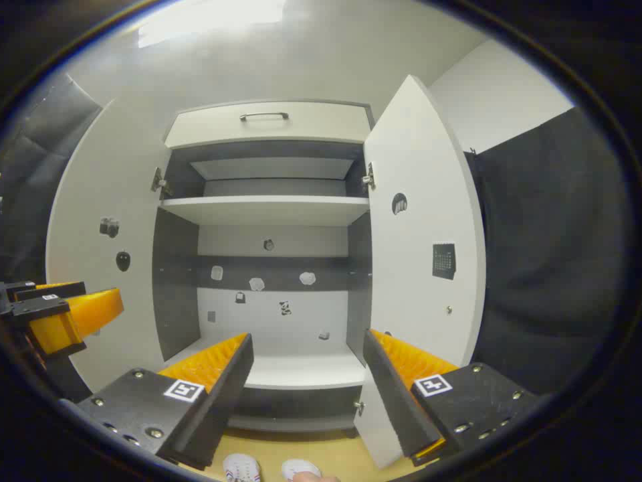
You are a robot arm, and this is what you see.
Checking pixel (301, 329) against pixel (180, 289), the one with less depth is pixel (180, 289).
Checking pixel (134, 170) against pixel (187, 167), the one with less depth is pixel (134, 170).
For pixel (474, 231) versus pixel (148, 131), the deeper object is pixel (148, 131).
